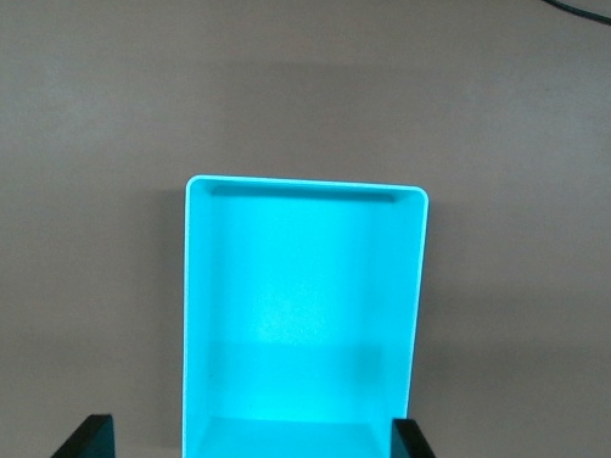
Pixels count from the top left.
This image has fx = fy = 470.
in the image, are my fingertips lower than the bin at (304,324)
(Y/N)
Y.
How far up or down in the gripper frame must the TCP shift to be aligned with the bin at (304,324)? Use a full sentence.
The up/down offset of the bin at (304,324) from the tool axis, in the tool frame, is 0.064 m down.
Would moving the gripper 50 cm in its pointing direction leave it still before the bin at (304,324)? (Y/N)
N
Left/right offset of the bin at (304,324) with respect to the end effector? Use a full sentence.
The lateral shift required before the jaws line up with the bin at (304,324) is 0.034 m to the right.
